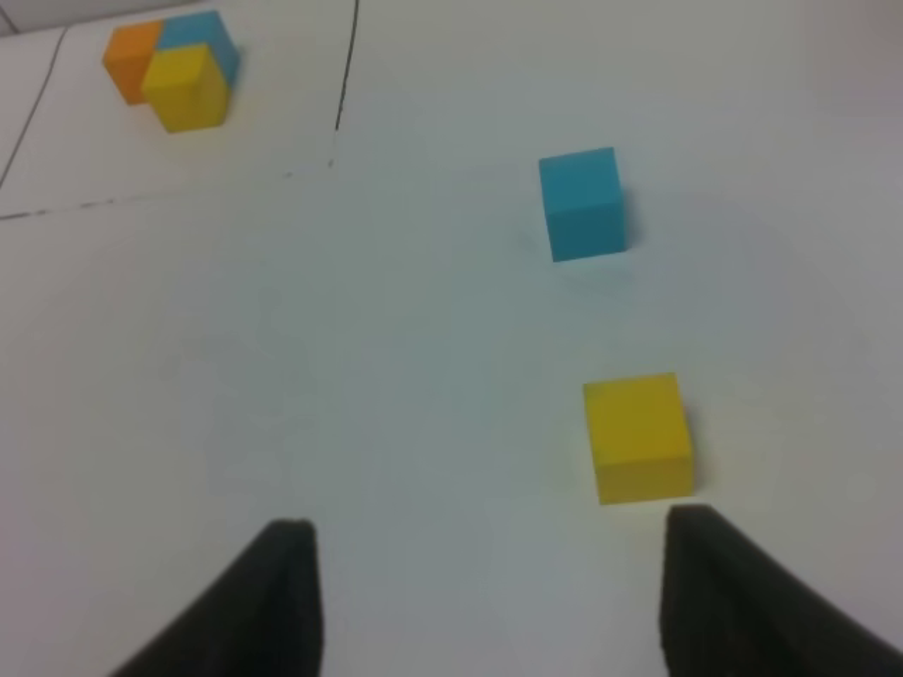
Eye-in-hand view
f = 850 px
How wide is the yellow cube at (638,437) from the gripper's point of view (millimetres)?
40 mm.
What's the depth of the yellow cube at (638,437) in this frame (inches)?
14.0 in.
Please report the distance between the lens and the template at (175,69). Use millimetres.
554 mm.
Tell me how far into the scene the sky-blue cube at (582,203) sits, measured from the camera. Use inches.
17.0 in.
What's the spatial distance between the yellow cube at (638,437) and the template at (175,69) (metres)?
0.389 m.
